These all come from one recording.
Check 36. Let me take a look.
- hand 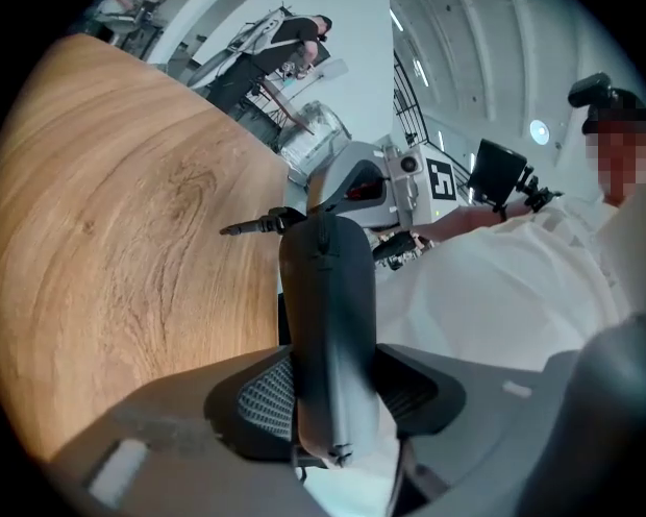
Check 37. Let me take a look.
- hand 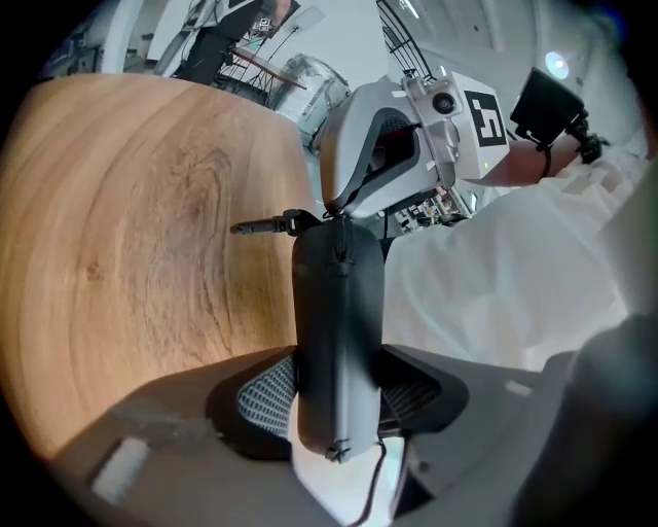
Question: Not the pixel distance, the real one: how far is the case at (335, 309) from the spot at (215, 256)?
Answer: approx. 12.6 centimetres

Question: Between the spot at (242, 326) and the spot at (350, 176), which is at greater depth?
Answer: the spot at (242, 326)

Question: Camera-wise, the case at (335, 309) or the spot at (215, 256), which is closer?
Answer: the case at (335, 309)

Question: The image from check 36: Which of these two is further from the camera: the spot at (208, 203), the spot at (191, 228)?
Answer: the spot at (208, 203)

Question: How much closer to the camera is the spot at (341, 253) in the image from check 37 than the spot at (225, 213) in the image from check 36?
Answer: 15.2 centimetres

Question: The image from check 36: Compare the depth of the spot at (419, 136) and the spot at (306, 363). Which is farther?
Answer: the spot at (419, 136)

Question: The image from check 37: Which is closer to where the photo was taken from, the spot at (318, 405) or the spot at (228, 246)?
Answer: the spot at (318, 405)

